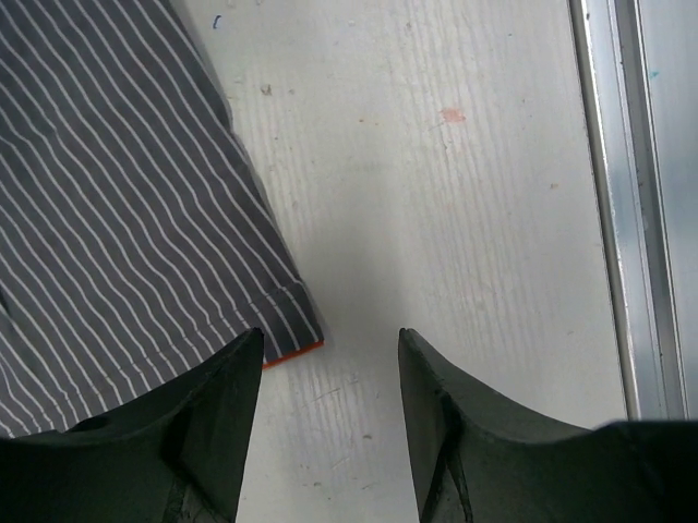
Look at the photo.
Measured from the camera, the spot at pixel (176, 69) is 161 mm away.
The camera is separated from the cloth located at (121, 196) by 170 mm.
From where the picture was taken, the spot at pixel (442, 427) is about 86 mm away.
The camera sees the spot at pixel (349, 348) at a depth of 174 mm.
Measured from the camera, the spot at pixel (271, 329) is 173 mm away.
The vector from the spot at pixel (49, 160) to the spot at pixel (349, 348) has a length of 142 mm.
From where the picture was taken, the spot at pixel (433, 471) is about 96 mm away.
